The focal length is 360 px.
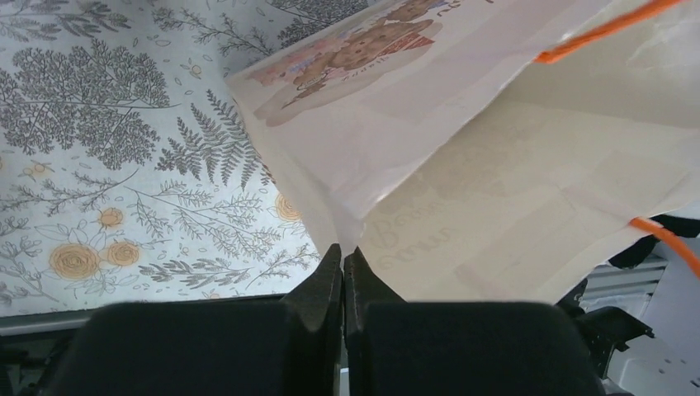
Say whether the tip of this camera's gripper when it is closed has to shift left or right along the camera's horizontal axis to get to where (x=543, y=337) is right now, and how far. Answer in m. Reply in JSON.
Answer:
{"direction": "right", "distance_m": 0.020}

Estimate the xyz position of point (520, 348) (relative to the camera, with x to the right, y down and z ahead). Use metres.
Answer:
(0.015, 0.013, 0.032)

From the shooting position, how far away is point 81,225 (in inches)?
12.90

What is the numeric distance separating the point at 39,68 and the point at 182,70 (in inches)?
4.09

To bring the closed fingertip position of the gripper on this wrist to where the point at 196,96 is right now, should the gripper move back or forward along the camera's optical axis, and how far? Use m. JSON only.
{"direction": "forward", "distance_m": 0.173}

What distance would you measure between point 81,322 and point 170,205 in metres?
0.16

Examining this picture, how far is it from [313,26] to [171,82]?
0.454 ft

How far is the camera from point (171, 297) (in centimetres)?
38.0

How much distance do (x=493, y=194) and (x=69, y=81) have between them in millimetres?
344

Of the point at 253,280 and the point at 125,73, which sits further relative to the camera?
the point at 253,280

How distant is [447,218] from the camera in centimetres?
23.6

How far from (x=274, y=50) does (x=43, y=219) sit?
0.848 feet

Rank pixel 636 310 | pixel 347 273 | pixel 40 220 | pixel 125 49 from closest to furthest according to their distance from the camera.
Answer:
pixel 347 273 → pixel 125 49 → pixel 40 220 → pixel 636 310

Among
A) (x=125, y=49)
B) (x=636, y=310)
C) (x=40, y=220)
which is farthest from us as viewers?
(x=636, y=310)

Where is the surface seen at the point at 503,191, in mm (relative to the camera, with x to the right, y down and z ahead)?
(102, -7, 238)

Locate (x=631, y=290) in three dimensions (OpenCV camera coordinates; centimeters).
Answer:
(53.3, 16.9, 66.8)

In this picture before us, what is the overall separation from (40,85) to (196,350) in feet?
1.19

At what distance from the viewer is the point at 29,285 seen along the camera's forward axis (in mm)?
331

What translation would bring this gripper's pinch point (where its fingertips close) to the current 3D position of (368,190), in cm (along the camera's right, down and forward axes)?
(0.7, -2.2, -4.2)

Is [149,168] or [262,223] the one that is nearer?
[149,168]

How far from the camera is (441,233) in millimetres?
228

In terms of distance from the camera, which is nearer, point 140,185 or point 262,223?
point 140,185

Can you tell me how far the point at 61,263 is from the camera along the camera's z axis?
33.4cm

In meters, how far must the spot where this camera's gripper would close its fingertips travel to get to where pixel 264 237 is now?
0.26

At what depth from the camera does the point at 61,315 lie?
35.0cm

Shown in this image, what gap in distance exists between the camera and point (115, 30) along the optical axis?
0.940ft

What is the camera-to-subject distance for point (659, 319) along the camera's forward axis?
69.1 cm
